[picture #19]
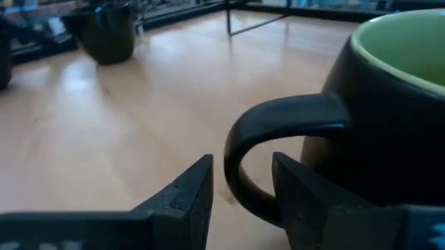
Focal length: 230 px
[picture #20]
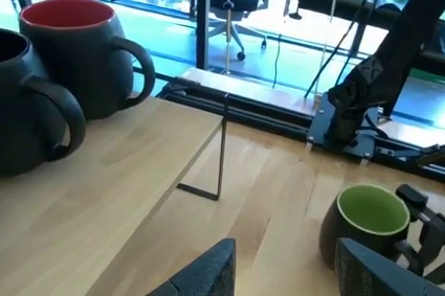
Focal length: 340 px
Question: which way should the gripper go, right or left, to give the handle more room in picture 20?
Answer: Right

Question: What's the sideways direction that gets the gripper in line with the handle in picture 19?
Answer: Right

